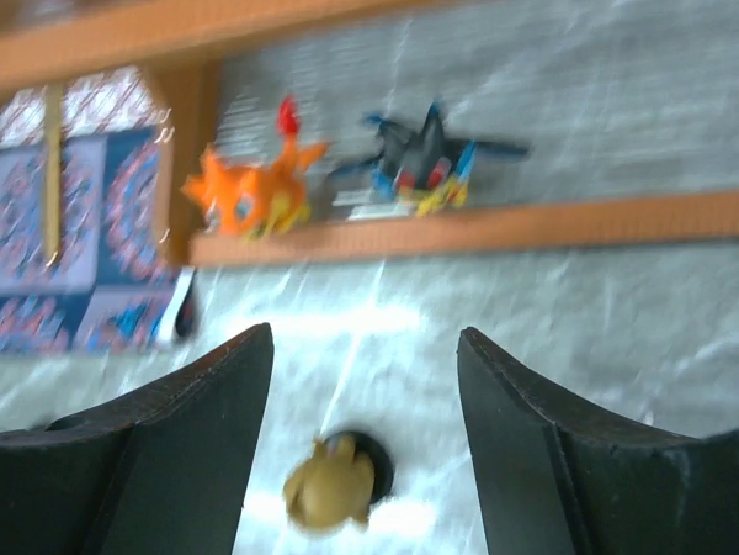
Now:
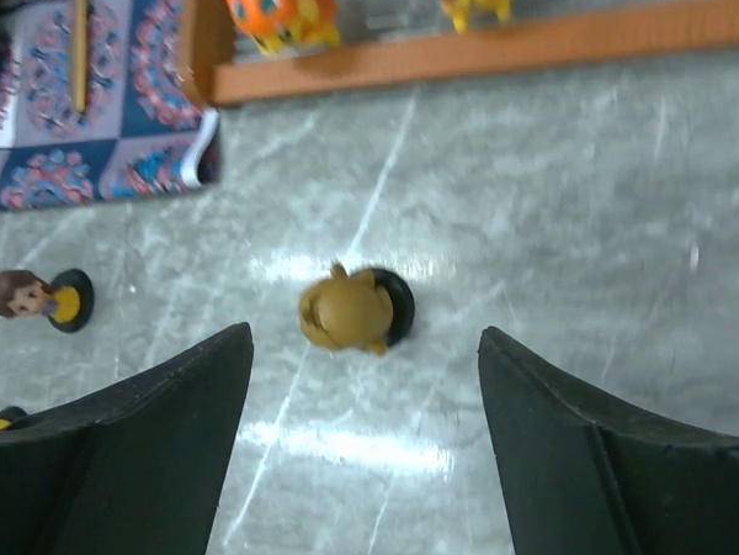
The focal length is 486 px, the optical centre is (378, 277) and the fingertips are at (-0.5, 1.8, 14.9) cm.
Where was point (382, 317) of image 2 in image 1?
[363, 492]
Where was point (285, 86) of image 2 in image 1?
[258, 255]
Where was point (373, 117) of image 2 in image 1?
[343, 283]
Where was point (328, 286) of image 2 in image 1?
[311, 473]
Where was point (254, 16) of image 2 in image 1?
[231, 223]
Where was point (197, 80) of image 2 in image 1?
[173, 242]
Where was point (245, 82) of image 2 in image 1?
[220, 248]
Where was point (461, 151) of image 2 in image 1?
[428, 316]
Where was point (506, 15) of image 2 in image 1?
[463, 203]
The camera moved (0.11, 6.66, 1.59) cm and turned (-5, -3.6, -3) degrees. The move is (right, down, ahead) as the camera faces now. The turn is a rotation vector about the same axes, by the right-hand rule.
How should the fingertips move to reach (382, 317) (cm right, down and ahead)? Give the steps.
Same point in image 1: (363, 492)
Lens distortion: small
Without the rotation = (363, 492) rotated by (5, 3.6, 3) degrees = (384, 443)
Parallax in y = 443 − 317 = 126 px
Pixels from centre = 443 − 277 = 166 px
Depth = (focal length × move down − pixels from centre × move ahead) ÷ parallax = (486 × 6.66 − 166 × 1.59) ÷ 126 = (3236.76 − 263.94) ÷ 126 = 2972.82 ÷ 126 = 23.6 cm
Right of the camera = (x − centre x) × depth ÷ focal length = (382 − 378) × 23.6 ÷ 486 = 0.2 cm
Down from the camera = (y − centre y) × depth ÷ focal length = (317 − 277) × 23.6 ÷ 486 = 1.9 cm
From the fingertips = (right, down, depth) − fingertips = (0.2, 1.9, 23.6) − (-0.5, 1.8, 14.9) = (0.7, 0.1, 8.7) cm
Would closing now pinch that exact spot? no
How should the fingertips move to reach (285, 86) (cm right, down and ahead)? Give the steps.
Same point in image 1: (258, 255)
Lens distortion: small
Without the rotation = (258, 255) rotated by (5, 3.6, 3) degrees = (292, 207)
Parallax in y = 207 − 86 = 121 px
Pixels from centre = 207 − 277 = -70 px
Depth = (focal length × move down − pixels from centre × move ahead) ÷ parallax = (486 × 6.66 − (-70) × 1.59) ÷ 121 = (3236.76 − (-111.3)) ÷ 121 = 3348.06 ÷ 121 = 27.7 cm
Right of the camera = (x − centre x) × depth ÷ focal length = (285 − 378) × 27.7 ÷ 486 = -5.3 cm
Down from the camera = (y − centre y) × depth ÷ focal length = (86 − 277) × 27.7 ÷ 486 = -10.9 cm
From the fingertips = (right, down, depth) − fingertips = (-5.3, -10.9, 27.7) − (-0.5, 1.8, 14.9) = (-4.8, -12.7, 12.8) cm
Would closing now pinch that exact spot? no
